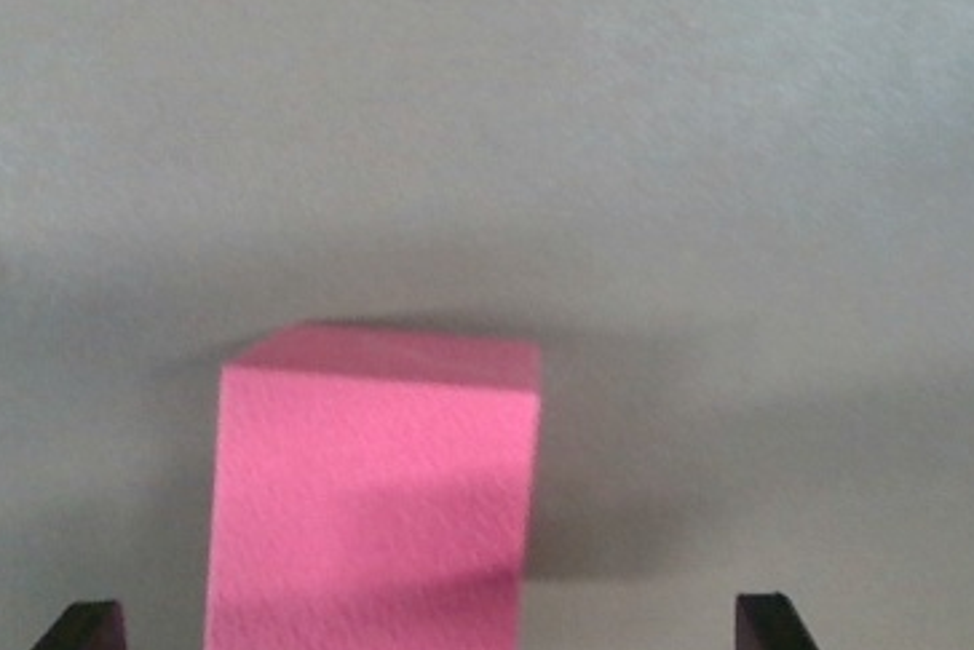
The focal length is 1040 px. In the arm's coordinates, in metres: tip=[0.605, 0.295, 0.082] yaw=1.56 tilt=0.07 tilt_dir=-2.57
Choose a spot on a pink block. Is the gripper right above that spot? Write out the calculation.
Pink block: at (375, 445)
Going straight down, the gripper lands at: (450, 551)
Error right in the picture: about -0.013 m
Error up in the picture: about 0.020 m
Picture right, in the arm's axes = (cos(yaw), sin(yaw)) = (cos(1.56), sin(1.56)) = (0.011, 1.000)
Picture up, in the arm's axes = (-sin(yaw), cos(yaw)) = (-1.000, 0.011)
Move = error right * picture right + error up * picture up = -0.013 * (0.011, 1.000) + 0.020 * (-1.000, 0.011) = (-0.020, -0.013) m
Goal = tip + move = (0.605, 0.295) + (-0.020, -0.013) = (0.585, 0.282) m
Length of the move = sqrt((-0.020)^2 + (-0.013)^2) = 0.024 m
Lined up (within 0.02 m)? 0.024 >= 0.02, so no
